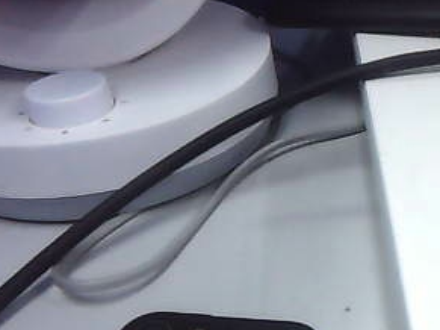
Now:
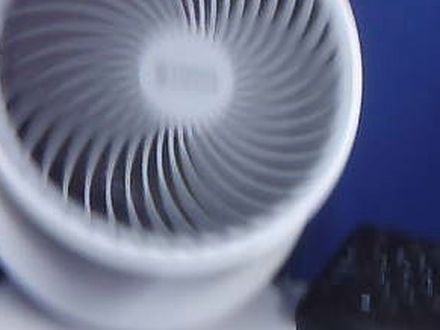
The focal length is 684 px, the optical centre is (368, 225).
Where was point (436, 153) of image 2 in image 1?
out of view
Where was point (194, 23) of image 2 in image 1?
out of view
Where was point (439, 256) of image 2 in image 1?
out of view
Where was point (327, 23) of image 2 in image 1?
out of view
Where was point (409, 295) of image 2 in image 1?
out of view
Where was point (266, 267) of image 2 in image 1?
out of view
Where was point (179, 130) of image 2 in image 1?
out of view
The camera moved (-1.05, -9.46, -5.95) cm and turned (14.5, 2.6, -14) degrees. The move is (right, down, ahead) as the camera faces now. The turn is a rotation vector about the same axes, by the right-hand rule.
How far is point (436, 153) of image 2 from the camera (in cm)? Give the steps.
In image 1: out of view, so can't triangulate
Estimated depth ~ 60.6 cm
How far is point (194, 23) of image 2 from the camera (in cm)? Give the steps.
In image 1: out of view, so can't triangulate
Estimated depth ~ 36.3 cm
